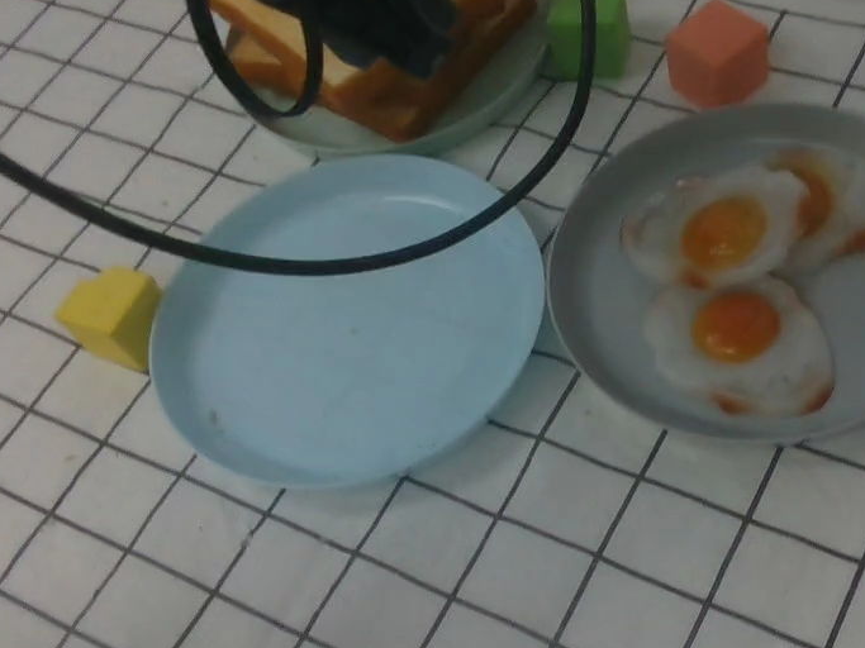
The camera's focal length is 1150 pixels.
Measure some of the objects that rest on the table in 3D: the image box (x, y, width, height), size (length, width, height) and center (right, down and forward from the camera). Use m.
- yellow block: [54, 267, 107, 104]; [0.039, 0.036, 0.035]; [-0.147, 0.000, 0.576] m

